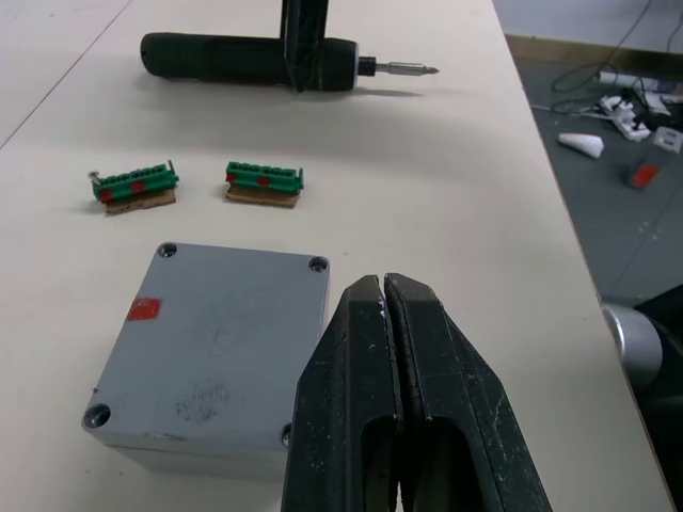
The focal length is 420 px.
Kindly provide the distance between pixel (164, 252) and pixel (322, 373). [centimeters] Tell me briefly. The direct distance between pixel (164, 252) and pixel (322, 373) works out to 11.6 cm.
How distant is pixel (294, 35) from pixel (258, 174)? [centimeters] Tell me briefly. The vector from pixel (258, 174) to pixel (294, 35) has a length of 8.9 cm.
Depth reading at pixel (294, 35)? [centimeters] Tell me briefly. The estimated depth of pixel (294, 35) from the camera is 25.1 cm.
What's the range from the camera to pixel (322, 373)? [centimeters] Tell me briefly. Pixel (322, 373) appears at a camera distance of 6.4 cm.
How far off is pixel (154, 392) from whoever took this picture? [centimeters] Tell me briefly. The z-distance from the camera to pixel (154, 392) is 12.3 cm.
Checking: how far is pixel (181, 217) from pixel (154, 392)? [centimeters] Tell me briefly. The Euclidean distance from pixel (181, 217) to pixel (154, 392) measures 13.3 cm.
